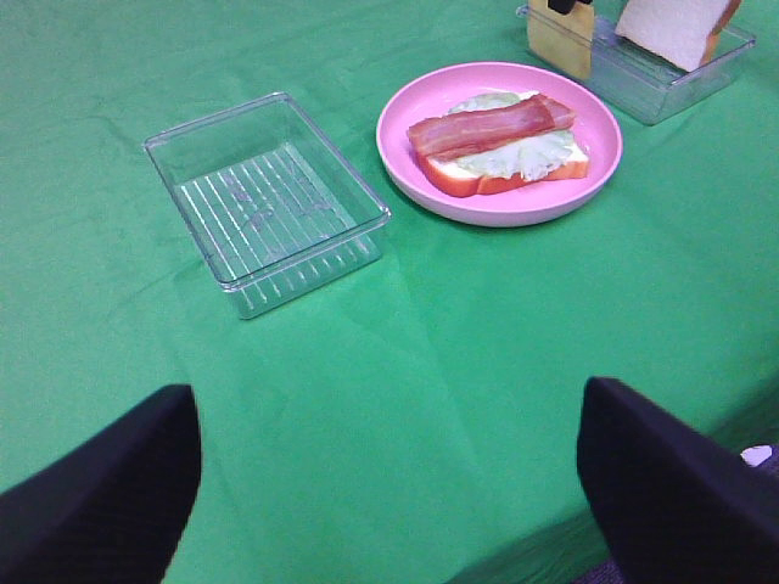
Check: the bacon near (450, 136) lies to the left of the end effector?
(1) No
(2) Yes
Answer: 1
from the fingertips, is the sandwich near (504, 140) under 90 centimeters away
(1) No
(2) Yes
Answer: 2
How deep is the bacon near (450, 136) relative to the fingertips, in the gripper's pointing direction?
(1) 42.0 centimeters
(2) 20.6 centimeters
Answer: 1
